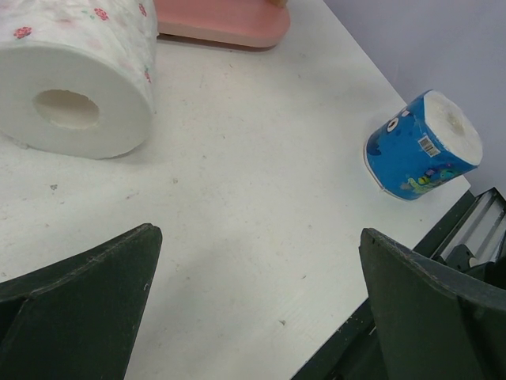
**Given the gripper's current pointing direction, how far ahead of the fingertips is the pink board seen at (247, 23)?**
14.4 inches

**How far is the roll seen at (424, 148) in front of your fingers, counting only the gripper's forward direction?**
8.3 inches

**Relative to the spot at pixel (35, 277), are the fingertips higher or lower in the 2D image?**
higher

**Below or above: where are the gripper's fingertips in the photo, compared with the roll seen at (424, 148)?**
below

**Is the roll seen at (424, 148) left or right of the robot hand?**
right

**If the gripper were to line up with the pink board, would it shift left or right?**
left

